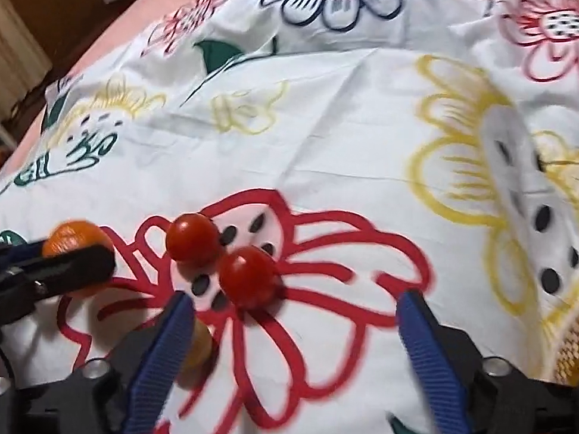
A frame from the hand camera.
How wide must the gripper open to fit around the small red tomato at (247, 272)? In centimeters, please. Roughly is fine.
3 centimeters
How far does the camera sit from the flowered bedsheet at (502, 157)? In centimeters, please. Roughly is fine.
21 centimeters
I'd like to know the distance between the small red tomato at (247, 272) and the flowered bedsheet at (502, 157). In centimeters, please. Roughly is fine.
17 centimeters
